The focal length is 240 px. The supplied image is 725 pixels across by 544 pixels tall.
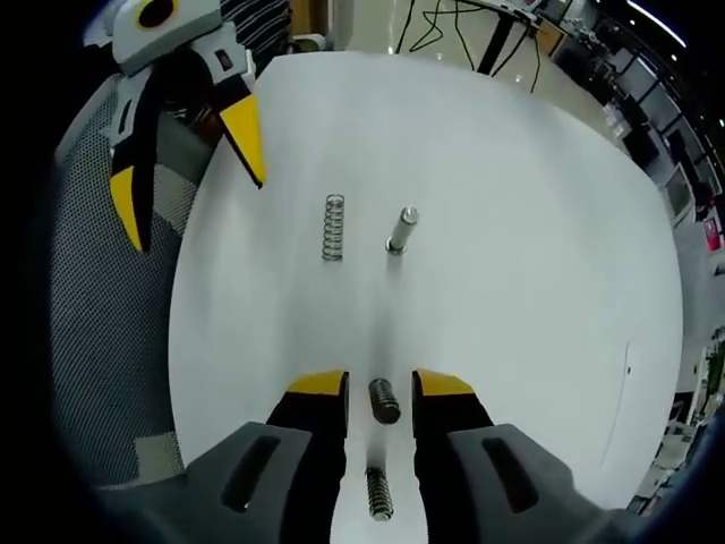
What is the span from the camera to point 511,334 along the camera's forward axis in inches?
7.04

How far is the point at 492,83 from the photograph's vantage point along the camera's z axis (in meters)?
0.274

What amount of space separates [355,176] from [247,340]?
16.7cm

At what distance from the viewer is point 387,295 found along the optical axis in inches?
7.13

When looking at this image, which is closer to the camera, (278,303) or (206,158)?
(278,303)

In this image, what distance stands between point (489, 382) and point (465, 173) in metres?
0.196

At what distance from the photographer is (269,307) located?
0.173 metres

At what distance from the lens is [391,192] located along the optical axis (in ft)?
0.667

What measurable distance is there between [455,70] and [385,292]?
37.3 centimetres

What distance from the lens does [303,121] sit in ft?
0.725

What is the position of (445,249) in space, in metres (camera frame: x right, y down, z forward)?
(0.062, -0.016, 0.193)

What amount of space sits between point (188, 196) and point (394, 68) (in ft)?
1.055

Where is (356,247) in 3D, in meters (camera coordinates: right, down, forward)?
(-0.012, -0.017, 0.189)

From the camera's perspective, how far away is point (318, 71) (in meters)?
0.249

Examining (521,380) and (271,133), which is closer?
(521,380)

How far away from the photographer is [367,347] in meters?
0.171

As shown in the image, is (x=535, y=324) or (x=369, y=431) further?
(x=535, y=324)
